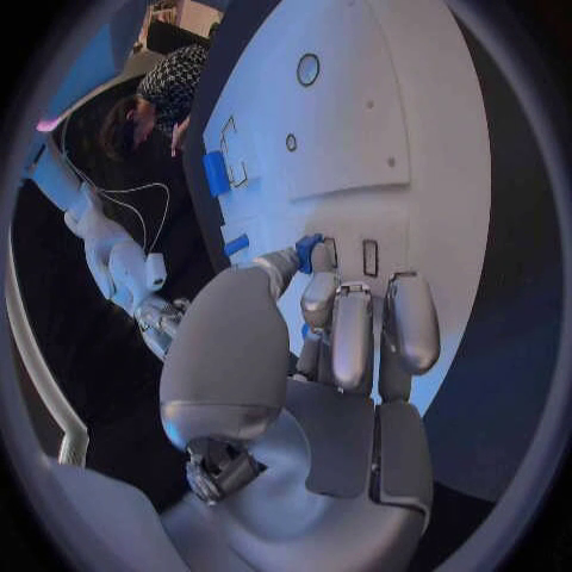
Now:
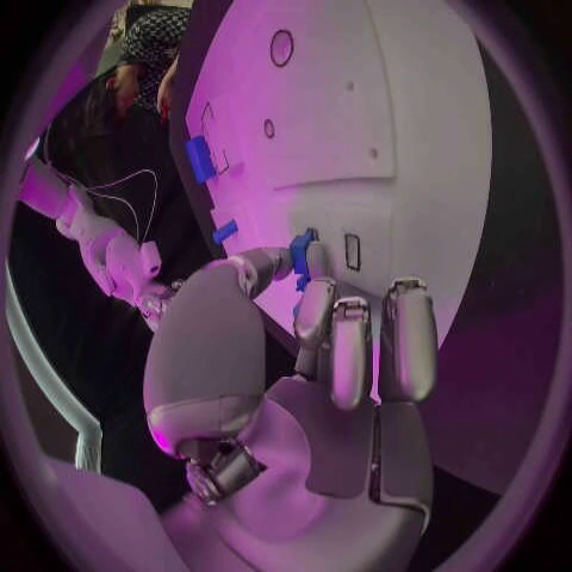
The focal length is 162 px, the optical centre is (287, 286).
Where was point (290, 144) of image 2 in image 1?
[311, 156]
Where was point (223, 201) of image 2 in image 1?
[235, 216]
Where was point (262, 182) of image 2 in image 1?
[279, 195]
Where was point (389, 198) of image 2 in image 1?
[404, 204]
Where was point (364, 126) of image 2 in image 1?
[382, 139]
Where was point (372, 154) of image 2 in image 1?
[389, 163]
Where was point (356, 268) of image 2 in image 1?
[374, 275]
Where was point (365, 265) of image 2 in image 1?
[382, 271]
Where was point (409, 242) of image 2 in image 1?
[423, 245]
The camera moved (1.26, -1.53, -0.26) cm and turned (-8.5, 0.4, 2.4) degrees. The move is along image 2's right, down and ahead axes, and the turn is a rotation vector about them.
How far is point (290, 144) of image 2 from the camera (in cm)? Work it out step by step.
Match in image 1: (311, 156)
Lens distortion: too large to triangulate
Depth by eye ≈ 10.0 cm
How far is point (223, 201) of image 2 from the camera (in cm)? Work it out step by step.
Match in image 1: (235, 216)
Lens distortion: too large to triangulate
Depth by eye ≈ 25.4 cm
